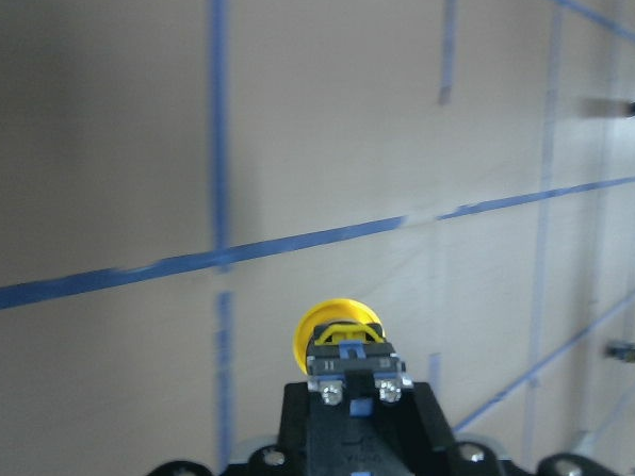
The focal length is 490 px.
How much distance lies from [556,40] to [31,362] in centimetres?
76.1

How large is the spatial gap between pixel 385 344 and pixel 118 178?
0.182m

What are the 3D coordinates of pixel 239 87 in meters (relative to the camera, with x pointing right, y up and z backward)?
(-0.052, 0.099, -0.325)

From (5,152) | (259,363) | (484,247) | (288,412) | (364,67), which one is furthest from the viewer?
(484,247)

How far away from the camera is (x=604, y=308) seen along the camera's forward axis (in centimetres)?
100.8

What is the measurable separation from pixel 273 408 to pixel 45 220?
224 mm

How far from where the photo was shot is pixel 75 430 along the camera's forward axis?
0.267m

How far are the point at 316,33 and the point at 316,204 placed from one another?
0.132m

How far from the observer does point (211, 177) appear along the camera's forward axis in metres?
0.316

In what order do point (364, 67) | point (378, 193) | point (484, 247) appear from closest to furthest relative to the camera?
1. point (364, 67)
2. point (378, 193)
3. point (484, 247)

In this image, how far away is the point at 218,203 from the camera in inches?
12.72

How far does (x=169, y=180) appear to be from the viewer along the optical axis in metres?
0.294

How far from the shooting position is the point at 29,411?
248mm

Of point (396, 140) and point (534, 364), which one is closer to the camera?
point (396, 140)

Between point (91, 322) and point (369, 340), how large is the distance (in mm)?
165

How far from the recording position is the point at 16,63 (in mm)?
226

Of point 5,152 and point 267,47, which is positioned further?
point 267,47

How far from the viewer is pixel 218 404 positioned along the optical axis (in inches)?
13.46

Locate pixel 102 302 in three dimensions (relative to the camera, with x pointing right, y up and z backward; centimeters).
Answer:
(-11.8, -3.6, -27.1)

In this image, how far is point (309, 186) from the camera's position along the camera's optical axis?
388 millimetres

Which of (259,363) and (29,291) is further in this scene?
(259,363)

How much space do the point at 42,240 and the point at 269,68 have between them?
0.186m

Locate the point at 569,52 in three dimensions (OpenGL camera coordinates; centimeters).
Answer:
(37.1, 27.3, -72.0)
